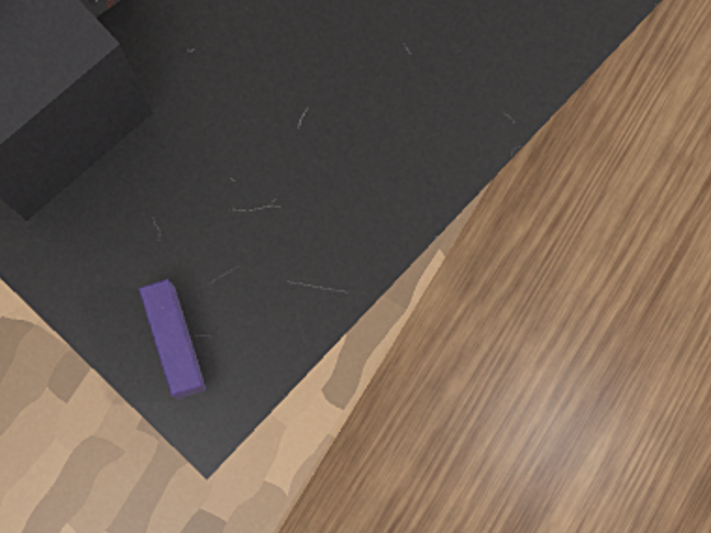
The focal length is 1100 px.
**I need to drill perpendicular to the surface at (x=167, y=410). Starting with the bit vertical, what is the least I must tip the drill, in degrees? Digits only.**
0

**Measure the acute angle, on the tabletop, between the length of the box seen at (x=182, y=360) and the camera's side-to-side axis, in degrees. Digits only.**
72

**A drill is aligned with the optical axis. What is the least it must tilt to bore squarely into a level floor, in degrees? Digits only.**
11

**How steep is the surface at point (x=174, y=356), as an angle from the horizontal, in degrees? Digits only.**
0

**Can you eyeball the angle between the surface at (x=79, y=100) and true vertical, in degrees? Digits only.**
0

